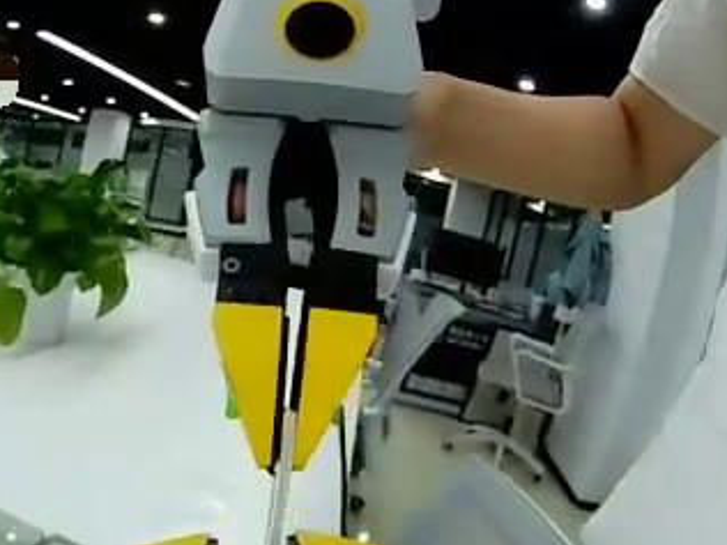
The distance between the lens and the spot at (493, 366) is 2.75 m.
In terms of distance to the camera, between the spot at (70, 118) and the spot at (525, 329) the larger belongs to the spot at (70, 118).
Seen from the camera, the spot at (88, 194) lies at a depth of 0.59 m.
Between the spot at (258, 189) and the spot at (268, 297), the one more in the foreground is the spot at (268, 297).
The distance from the camera to the spot at (484, 267) is 3.65 m.
The real-world distance between the spot at (525, 329) and the spot at (70, 118) is approximately 5.00 m.
